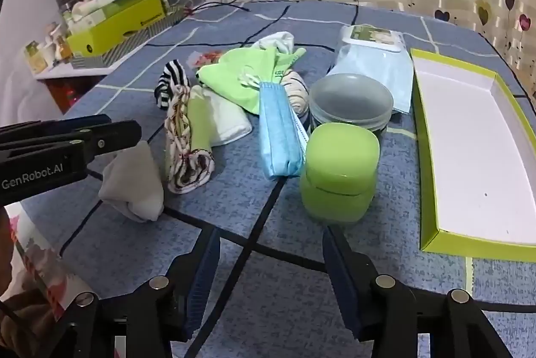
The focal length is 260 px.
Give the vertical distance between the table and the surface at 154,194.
0.028m
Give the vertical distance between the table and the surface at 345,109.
0.055m
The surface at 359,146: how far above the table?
0.058m
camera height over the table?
0.177m
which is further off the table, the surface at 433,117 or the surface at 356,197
The surface at 356,197
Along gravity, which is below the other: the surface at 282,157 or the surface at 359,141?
The surface at 282,157
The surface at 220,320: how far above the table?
0.000m
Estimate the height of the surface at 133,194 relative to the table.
0.037m
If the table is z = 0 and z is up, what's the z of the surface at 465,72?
0.018m
